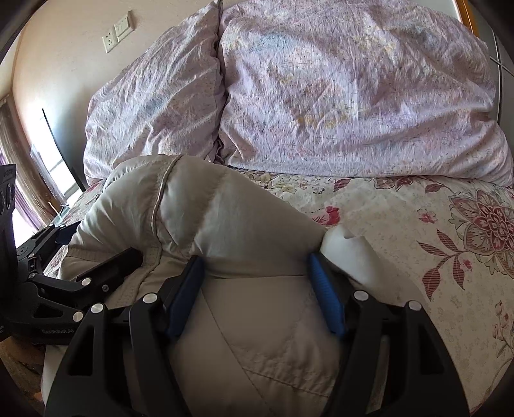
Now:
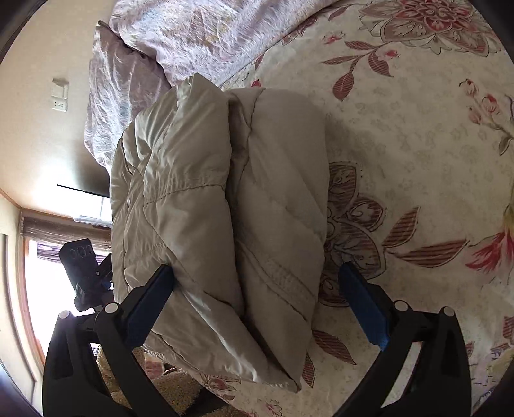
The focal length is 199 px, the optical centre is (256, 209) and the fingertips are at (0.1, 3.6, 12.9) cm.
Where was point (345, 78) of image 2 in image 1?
[433, 272]
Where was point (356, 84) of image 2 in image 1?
[440, 285]
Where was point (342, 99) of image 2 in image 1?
[430, 298]
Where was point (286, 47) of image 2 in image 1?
[378, 192]
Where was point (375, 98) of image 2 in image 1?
[450, 306]
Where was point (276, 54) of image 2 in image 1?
[364, 192]
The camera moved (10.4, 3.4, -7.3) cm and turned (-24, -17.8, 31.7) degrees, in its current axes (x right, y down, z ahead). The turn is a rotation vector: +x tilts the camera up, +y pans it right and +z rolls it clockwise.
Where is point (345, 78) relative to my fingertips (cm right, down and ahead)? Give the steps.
Same point in image 1: (433, 272)
Lens distortion: too large to triangulate
Depth ≈ 12.9 cm
Right of the camera ≈ 7.6 cm
Down from the camera ≈ -11.2 cm
From the fingertips = (right, down, depth) - fingertips = (7.6, -11.2, 12.9) - (0.1, 3.6, 12.9) = (7.5, -14.8, 0.0) cm
Would closing now pinch that exact spot? no
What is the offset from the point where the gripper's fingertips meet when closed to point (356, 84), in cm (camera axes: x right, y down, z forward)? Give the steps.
Same point in image 1: (440, 285)
Lens distortion: too large to triangulate
Depth ≈ 12.2 cm
Right of the camera ≈ 8.0 cm
Down from the camera ≈ -10.1 cm
From the fingertips = (right, down, depth) - fingertips = (8.0, -10.1, 12.2) - (0.1, 3.6, 12.9) = (7.9, -13.7, -0.7) cm
Would closing now pinch that exact spot? no
